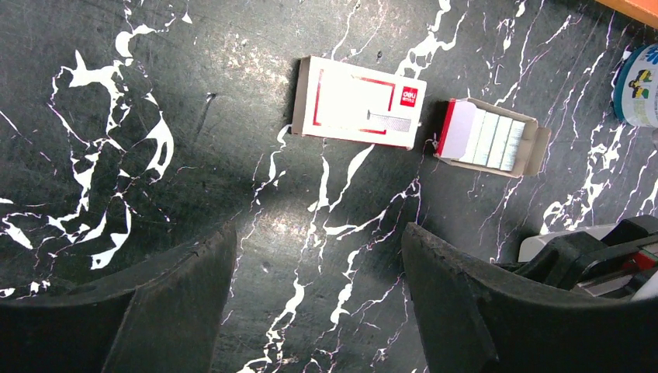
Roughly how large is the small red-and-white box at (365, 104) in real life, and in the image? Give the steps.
Actual span: about 6.9 cm
Edge pixels: (296, 93), (420, 113)
Span in pixels = sqrt((420 - 296)^2 + (113 - 93)^2) = 126 px
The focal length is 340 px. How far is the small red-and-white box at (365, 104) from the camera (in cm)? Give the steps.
Depth = focal length * actual span / span in pixels = 340 * 6.9 / 126 = 18.6 cm
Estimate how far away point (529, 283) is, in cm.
8.2
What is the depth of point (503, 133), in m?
0.23
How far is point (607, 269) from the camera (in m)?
0.13
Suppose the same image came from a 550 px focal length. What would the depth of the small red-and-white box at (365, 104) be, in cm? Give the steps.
Depth = focal length * actual span / span in pixels = 550 * 6.9 / 126 = 30.1 cm
